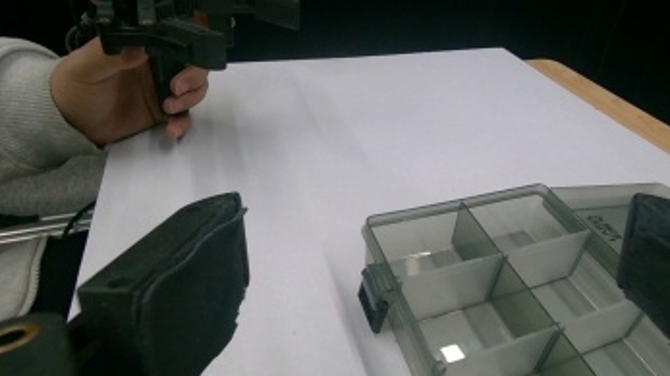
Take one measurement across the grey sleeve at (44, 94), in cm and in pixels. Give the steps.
Real size: about 9.7 cm
Endpoints: (44, 49), (44, 170)
Size in pixels = 170 - 49 = 121 px
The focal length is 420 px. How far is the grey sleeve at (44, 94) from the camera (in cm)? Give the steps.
Depth = focal length * real size / size in pixels = 420 * 9.7 / 121 = 33.7 cm
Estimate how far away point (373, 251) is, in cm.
23.3
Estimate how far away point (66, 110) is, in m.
0.317
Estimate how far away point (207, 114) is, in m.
0.404
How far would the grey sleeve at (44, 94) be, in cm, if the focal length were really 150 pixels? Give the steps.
Depth = focal length * real size / size in pixels = 150 * 9.7 / 121 = 12.0 cm
